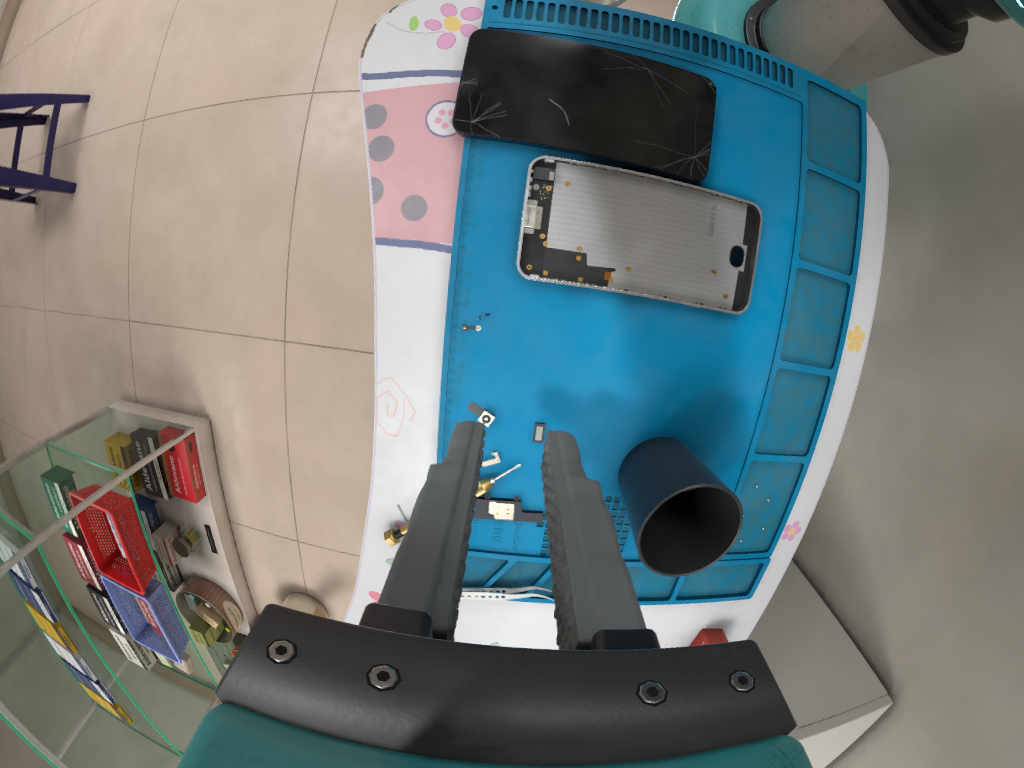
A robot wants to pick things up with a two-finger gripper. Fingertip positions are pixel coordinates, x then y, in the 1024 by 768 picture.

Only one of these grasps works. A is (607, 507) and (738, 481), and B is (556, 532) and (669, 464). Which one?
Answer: A

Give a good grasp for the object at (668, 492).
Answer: [[616, 541], [733, 468]]

